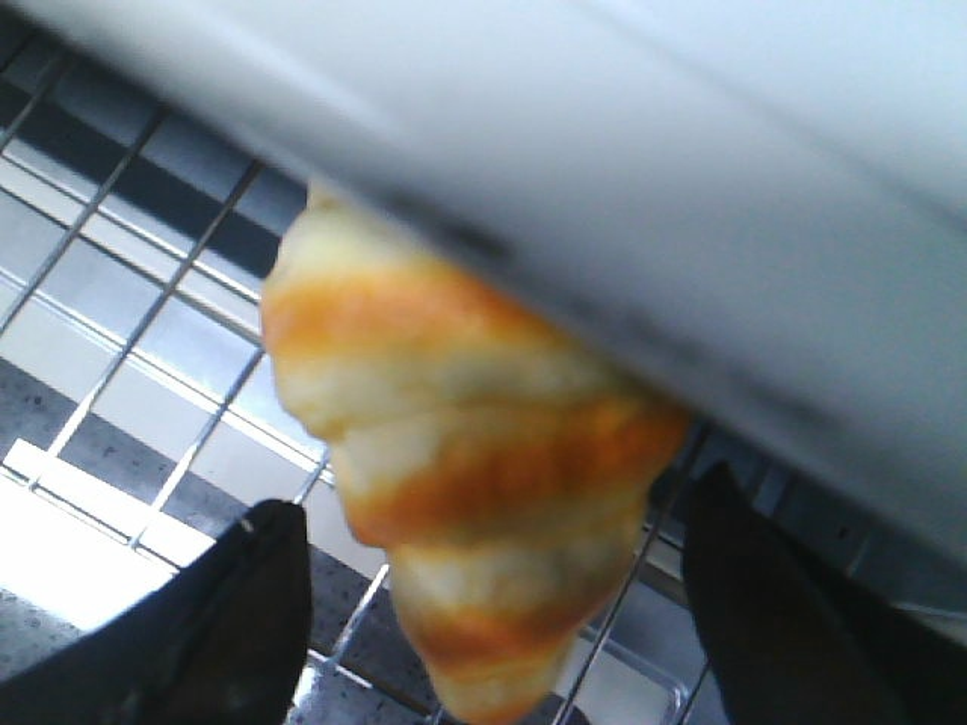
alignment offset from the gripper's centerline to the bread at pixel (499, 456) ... right: 0.000 m; up: 0.014 m
